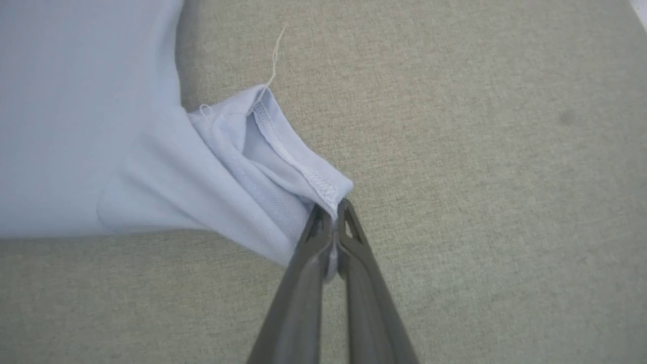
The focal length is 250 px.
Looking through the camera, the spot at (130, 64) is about 15.4cm away.
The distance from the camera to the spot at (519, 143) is 15.7cm.
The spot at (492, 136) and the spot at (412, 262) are 9.7cm apart.
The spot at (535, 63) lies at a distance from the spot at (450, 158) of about 9.7cm.
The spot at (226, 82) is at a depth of 16.4cm.
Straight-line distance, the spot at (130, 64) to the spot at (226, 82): 6.0cm.
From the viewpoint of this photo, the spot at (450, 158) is 15.8cm away.
